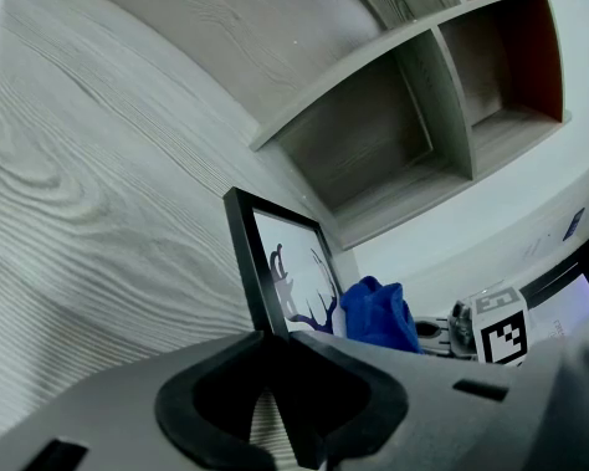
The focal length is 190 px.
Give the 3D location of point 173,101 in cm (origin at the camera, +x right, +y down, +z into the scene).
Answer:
(-11.1, -12.9, 13.6)

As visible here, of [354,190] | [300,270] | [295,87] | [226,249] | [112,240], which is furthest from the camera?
[354,190]

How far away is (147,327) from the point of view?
0.188 ft

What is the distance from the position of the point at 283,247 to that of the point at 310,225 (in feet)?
0.249

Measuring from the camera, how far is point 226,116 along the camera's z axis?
0.710ft

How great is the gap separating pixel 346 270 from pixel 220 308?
0.822 feet

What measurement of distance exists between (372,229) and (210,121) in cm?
32.7

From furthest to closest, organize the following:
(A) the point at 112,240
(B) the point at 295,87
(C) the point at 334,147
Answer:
1. (C) the point at 334,147
2. (B) the point at 295,87
3. (A) the point at 112,240

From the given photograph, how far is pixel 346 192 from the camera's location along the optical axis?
0.426 metres

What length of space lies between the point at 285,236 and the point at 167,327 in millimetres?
110

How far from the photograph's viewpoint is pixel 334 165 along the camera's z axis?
0.382 m

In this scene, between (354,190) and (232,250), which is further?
(354,190)

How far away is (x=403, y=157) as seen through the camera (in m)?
0.367

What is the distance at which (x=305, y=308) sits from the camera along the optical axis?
0.440ft

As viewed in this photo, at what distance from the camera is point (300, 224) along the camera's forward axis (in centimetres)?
19.5

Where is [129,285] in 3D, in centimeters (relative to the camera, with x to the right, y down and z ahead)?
(-6.7, 2.0, 5.8)

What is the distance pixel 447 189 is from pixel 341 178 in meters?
0.216

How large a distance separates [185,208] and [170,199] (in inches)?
0.40

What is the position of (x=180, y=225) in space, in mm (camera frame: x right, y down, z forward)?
(-63, -6, 93)

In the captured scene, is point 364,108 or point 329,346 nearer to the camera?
point 329,346

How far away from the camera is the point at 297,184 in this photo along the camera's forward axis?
0.311 metres

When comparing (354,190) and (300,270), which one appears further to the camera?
(354,190)

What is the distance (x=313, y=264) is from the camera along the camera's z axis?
0.176 metres
